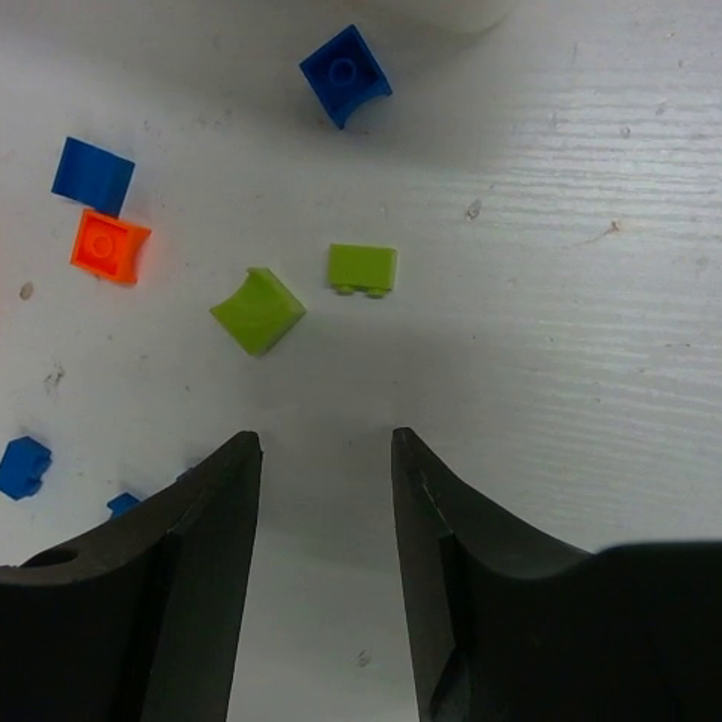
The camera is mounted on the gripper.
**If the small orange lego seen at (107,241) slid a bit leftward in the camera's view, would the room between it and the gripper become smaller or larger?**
larger

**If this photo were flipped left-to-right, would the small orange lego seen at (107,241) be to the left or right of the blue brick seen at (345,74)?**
right

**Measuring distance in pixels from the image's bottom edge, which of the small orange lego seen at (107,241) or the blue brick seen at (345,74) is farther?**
the blue brick

